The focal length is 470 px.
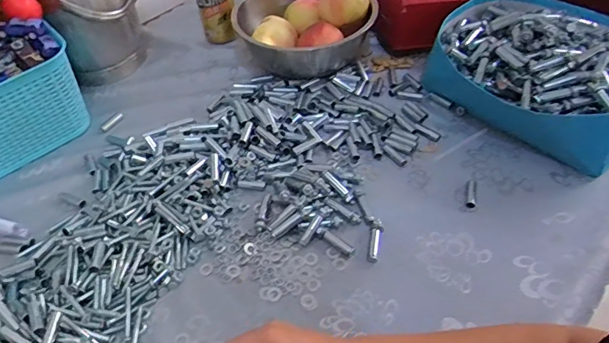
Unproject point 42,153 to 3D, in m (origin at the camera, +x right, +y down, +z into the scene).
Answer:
(-0.392, -0.027, 0.693)

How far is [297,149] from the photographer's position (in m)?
0.651

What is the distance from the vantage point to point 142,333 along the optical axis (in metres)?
0.498

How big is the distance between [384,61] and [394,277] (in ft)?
1.357

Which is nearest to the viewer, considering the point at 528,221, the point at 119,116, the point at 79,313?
the point at 79,313

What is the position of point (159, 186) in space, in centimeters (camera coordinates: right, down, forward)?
(-18.7, 2.0, 60.0)

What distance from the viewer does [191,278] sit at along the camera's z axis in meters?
0.540

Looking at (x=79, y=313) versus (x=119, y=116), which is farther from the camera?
(x=119, y=116)

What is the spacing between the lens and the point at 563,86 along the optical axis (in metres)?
0.577

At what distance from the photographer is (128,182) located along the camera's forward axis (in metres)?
0.622

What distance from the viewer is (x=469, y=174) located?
0.625 metres

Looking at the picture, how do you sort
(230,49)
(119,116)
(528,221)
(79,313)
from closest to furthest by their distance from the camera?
(79,313)
(528,221)
(119,116)
(230,49)

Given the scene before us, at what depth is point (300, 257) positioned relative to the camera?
55.0cm

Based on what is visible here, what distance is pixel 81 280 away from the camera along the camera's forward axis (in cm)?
51.7

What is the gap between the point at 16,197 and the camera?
0.637 metres

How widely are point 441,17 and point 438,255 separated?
421 mm

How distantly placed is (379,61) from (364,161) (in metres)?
0.241

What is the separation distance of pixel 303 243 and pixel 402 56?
0.408m

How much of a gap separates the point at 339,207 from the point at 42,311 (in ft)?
1.146

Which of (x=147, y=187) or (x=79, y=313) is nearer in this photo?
(x=79, y=313)

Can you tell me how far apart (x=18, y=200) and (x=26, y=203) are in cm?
1.6

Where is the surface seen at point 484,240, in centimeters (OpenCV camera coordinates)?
(21.0, 8.0, 54.9)

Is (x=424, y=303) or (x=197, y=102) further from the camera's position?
(x=197, y=102)
